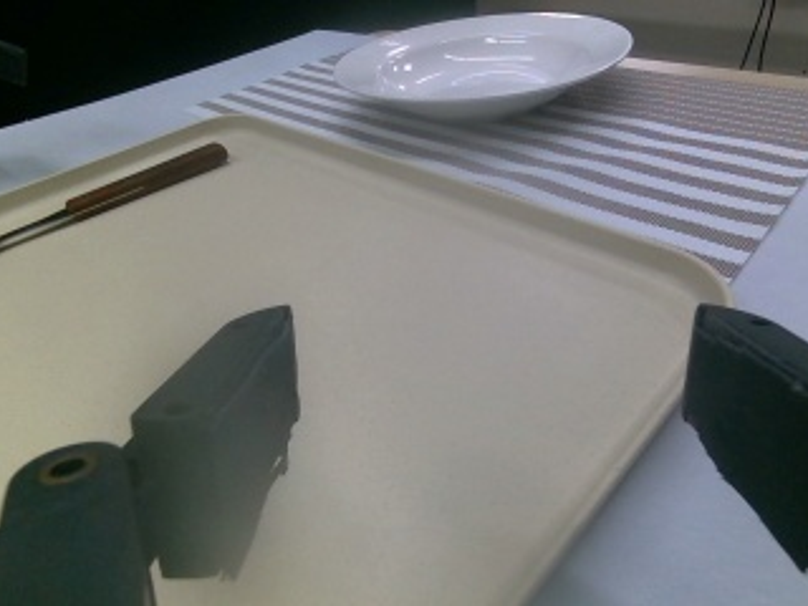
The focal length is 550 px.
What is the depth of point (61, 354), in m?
0.222
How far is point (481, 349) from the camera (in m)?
0.198
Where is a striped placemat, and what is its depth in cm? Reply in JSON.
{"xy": [670, 157], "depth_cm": 30.5}
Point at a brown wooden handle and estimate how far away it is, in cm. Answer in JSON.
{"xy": [205, 157], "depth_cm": 35.3}
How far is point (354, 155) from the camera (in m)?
0.327
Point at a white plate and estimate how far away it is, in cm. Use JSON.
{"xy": [475, 69], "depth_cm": 44.8}
